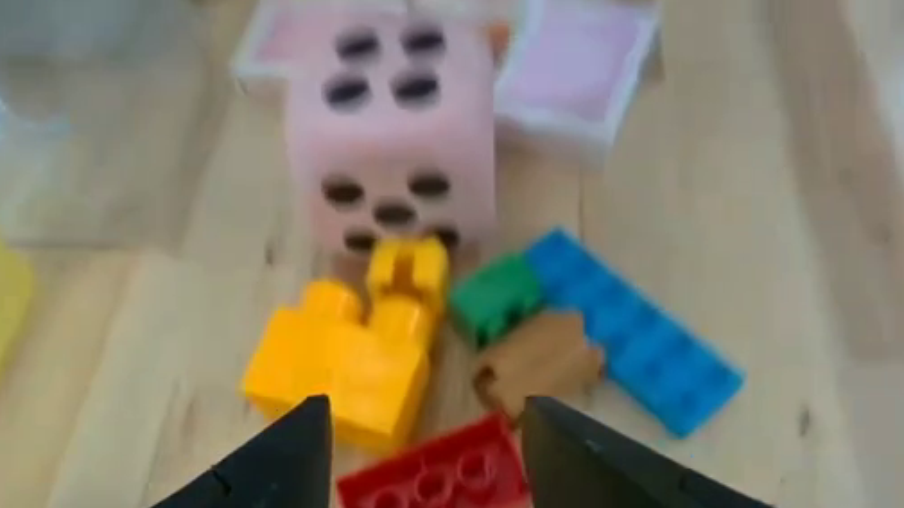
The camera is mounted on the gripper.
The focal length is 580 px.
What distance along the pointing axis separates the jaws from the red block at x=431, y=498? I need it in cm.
Around 7.1 cm forward.
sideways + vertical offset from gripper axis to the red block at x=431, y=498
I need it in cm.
The gripper should go 0.6 cm right and 7.0 cm down.
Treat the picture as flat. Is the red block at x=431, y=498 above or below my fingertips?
In the picture, the red block at x=431, y=498 is below the fingertips.
